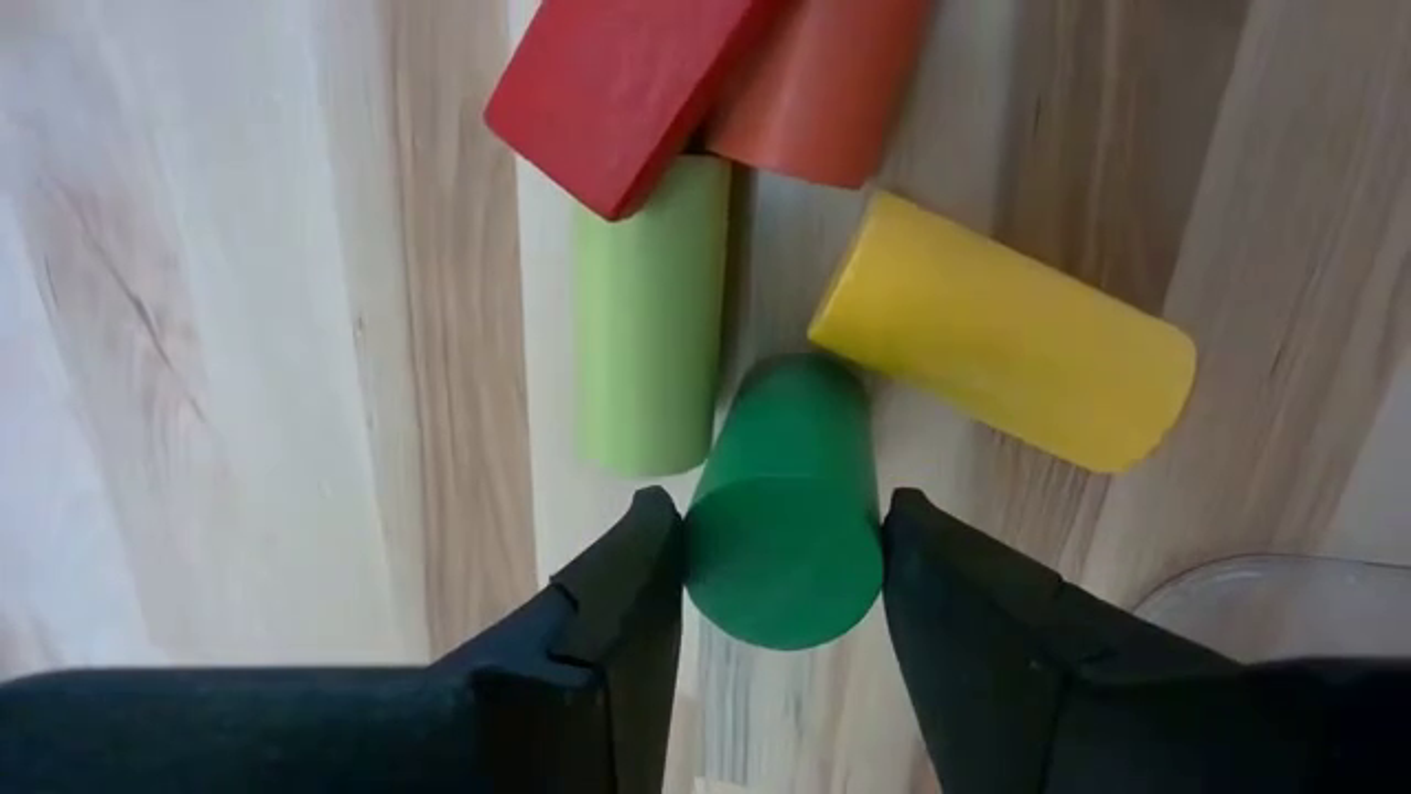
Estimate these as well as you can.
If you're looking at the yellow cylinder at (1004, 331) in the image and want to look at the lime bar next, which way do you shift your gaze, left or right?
Left
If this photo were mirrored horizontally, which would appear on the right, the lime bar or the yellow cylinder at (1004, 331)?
The lime bar
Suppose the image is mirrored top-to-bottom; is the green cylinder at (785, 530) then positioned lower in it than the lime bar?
No
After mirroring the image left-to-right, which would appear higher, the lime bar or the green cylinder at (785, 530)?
The lime bar
